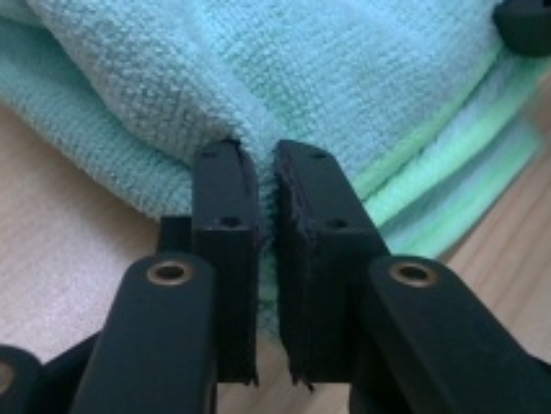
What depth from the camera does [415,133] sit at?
134mm

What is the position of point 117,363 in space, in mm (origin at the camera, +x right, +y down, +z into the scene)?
(-17, 17, 58)

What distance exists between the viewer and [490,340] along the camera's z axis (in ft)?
0.211

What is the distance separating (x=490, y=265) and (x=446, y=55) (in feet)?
0.184

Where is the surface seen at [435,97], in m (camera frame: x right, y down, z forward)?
(0.037, -0.026, 0.135)

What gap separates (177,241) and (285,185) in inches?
0.82

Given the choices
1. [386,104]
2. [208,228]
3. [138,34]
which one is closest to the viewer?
[208,228]

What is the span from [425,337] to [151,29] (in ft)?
0.239

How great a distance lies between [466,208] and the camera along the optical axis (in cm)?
15.5

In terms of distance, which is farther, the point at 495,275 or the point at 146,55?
the point at 495,275

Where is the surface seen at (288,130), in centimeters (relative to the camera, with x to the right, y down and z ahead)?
(0.2, -1.6, 11.9)

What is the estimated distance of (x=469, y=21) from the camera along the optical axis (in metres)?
0.144

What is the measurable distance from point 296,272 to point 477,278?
0.080 meters

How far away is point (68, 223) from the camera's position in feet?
0.432

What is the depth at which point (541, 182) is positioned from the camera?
0.555 ft

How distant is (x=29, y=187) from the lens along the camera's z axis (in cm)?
13.3

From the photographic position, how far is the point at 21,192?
0.132 meters

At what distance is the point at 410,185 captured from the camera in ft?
0.451

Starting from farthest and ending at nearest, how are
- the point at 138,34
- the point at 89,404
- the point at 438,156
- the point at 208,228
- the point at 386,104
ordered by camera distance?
1. the point at 438,156
2. the point at 386,104
3. the point at 138,34
4. the point at 208,228
5. the point at 89,404

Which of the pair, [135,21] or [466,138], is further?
[466,138]

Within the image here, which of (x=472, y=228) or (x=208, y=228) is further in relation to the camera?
(x=472, y=228)

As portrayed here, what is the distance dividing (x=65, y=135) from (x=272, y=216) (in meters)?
0.052
